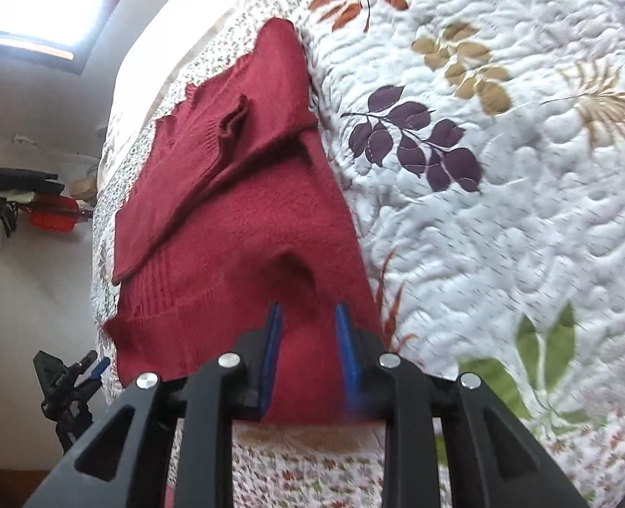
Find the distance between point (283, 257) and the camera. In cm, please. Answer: 19.6 cm
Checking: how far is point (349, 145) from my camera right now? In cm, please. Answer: 16.8 cm
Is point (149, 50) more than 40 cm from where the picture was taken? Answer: yes
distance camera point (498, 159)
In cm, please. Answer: 11.8 cm
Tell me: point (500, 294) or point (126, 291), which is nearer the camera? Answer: point (500, 294)
